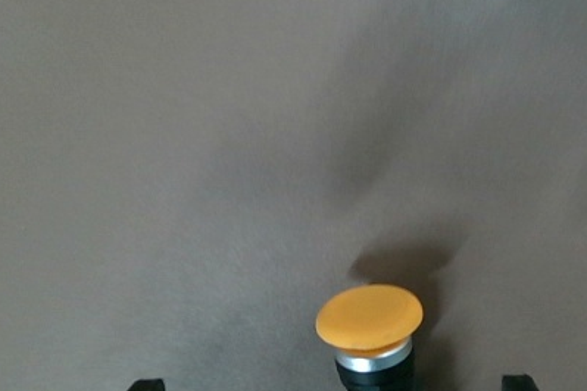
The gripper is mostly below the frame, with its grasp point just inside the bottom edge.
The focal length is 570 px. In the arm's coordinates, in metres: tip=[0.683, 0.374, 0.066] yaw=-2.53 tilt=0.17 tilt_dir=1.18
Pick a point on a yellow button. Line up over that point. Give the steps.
Yellow button: at (367, 318)
Going straight down, the gripper lands at: (348, 349)
Offset right in the picture ≈ 0.004 m
Offset up in the picture ≈ 0.006 m
Picture right, in the arm's axes = (cos(yaw), sin(yaw)) = (cos(-2.53), sin(-2.53)) = (-0.819, -0.574)
Picture up, in the arm's axes = (-sin(yaw), cos(yaw)) = (0.574, -0.819)
Move = offset right · picture right + offset up · picture up = 0.004 · (-0.819, -0.574) + 0.006 · (0.574, -0.819) = (0.000, -0.007) m
Goal = tip + move = (0.683, 0.374) + (0.000, -0.007) = (0.683, 0.367) m
Length of the move = √(0.000² + (-0.007)²) = 0.007 m
Already lined up (within 0.02 m)? 0.007 < 0.02, so yes
